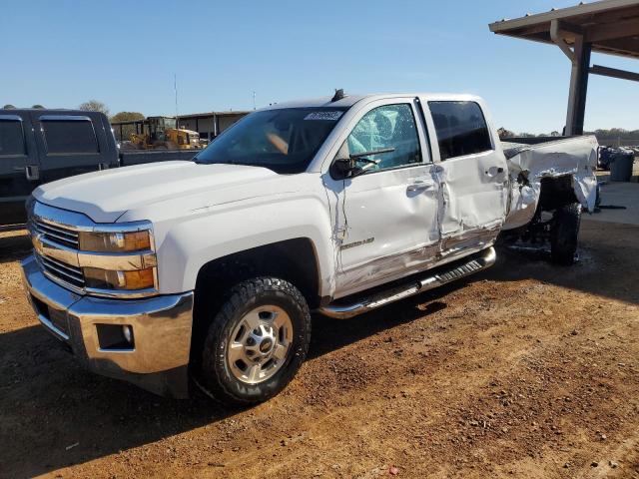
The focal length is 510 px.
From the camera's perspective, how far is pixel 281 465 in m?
2.73

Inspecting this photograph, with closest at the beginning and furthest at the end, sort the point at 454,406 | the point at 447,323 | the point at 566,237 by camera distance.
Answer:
the point at 454,406 < the point at 447,323 < the point at 566,237

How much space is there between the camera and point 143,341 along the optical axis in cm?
273

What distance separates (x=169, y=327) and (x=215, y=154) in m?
1.94

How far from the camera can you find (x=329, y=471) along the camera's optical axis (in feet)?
8.73

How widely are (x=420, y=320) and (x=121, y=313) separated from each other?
2.90 meters

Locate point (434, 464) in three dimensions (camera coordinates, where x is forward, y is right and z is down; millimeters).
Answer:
(2701, 613, 1197)

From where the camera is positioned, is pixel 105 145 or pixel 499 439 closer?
pixel 499 439

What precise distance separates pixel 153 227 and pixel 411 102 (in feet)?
8.43

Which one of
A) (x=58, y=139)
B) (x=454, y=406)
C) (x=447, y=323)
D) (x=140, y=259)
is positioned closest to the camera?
(x=140, y=259)

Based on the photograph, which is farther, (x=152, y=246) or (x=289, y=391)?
(x=289, y=391)

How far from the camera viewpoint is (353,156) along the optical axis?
3.57 m

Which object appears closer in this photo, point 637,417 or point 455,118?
point 637,417

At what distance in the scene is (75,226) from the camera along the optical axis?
2.82 metres

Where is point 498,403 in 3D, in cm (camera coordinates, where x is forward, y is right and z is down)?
(327, 115, 106)

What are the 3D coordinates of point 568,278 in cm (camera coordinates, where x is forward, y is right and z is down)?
(600, 294, 47)

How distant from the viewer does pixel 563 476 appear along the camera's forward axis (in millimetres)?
2596

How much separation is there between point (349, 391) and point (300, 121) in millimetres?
2117

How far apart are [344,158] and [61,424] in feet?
8.27

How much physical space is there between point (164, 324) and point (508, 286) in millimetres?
4245

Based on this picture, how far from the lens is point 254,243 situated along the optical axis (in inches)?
121

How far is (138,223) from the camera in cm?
268

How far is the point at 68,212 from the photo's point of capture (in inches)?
117
